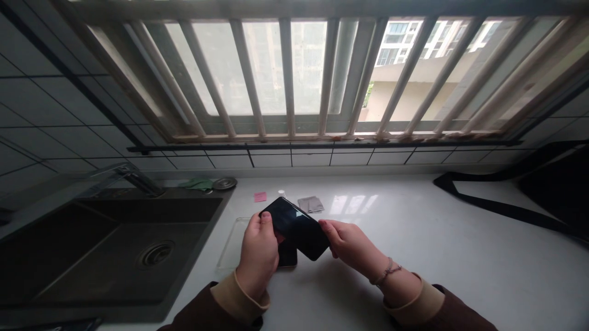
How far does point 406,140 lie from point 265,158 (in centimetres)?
50.6

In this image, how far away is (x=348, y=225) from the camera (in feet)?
0.962

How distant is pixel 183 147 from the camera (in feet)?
1.677

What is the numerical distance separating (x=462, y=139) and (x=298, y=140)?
0.564 metres

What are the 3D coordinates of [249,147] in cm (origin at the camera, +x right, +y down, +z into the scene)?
(-17.3, -8.9, 51.5)

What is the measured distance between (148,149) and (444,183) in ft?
3.476

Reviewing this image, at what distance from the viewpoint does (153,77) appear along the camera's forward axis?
43.1 centimetres

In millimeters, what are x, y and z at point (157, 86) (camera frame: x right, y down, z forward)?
(-424, -320, 444)

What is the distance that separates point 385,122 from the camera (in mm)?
471

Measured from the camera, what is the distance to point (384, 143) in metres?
0.512

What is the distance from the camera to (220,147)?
51.4 cm

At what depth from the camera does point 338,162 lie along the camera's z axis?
0.577m

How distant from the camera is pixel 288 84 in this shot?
1.258ft

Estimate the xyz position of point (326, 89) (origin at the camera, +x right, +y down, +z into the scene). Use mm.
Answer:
(74, -274, 393)

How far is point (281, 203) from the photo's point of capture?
0.351 metres
